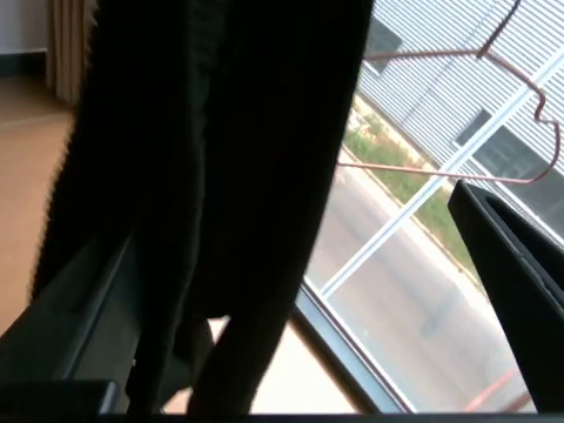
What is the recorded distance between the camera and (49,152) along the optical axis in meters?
1.223

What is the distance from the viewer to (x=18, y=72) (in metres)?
1.375

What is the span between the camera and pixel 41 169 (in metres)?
1.176

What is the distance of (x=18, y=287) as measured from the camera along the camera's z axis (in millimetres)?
956

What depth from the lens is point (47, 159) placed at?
1.205m
